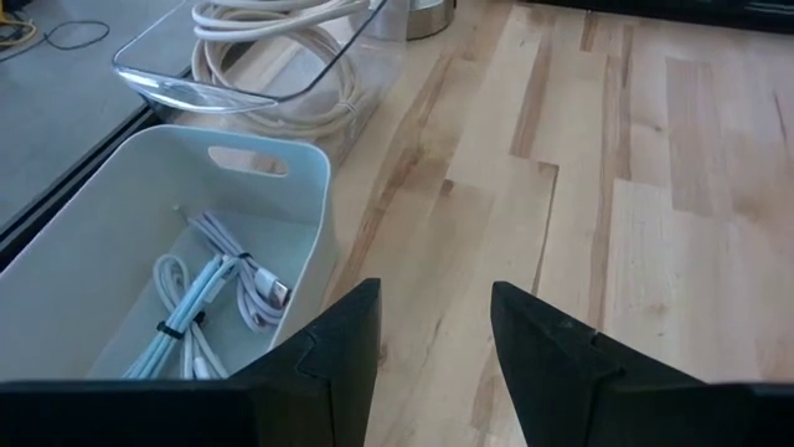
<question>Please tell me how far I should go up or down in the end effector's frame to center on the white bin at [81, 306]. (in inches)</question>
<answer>Down by 2.7 inches</answer>
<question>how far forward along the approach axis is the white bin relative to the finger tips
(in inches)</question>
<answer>~4.3 inches</answer>
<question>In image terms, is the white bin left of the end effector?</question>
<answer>Yes</answer>
